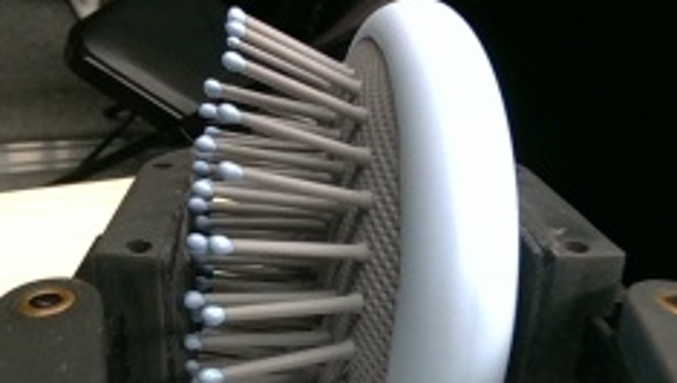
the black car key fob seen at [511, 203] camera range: can't see any black car key fob
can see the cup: no
